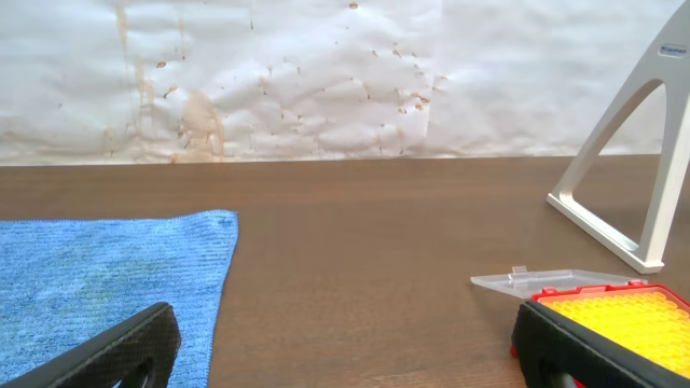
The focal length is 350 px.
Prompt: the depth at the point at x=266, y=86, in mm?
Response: It's 556 millimeters away.

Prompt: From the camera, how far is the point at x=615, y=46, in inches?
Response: Roughly 24.5 inches.

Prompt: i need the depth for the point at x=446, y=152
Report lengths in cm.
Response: Approximately 65.7 centimeters.

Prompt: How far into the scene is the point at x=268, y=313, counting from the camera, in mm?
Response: Approximately 315 millimeters.

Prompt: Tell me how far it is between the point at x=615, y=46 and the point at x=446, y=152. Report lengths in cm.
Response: ~34.8 centimeters

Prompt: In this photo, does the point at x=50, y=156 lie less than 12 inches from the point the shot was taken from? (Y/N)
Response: N

